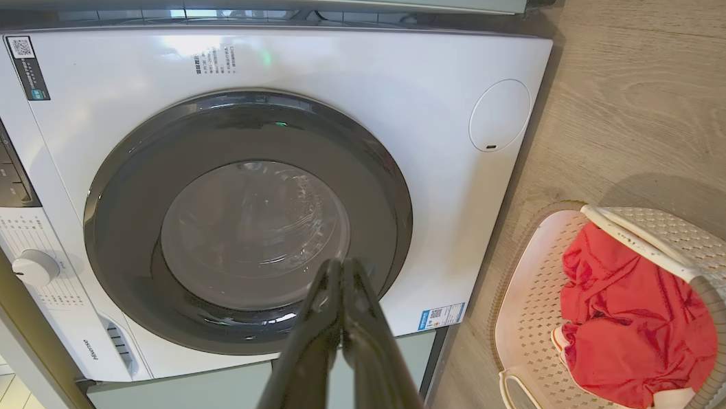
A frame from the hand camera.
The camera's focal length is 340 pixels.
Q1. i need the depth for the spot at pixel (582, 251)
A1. It's roughly 440 mm from the lens.

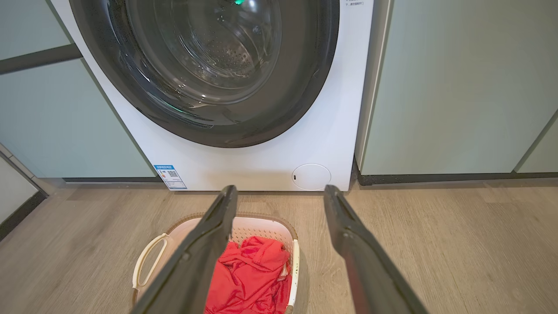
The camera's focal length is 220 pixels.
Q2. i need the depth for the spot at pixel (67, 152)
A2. It's roughly 701 mm from the lens.

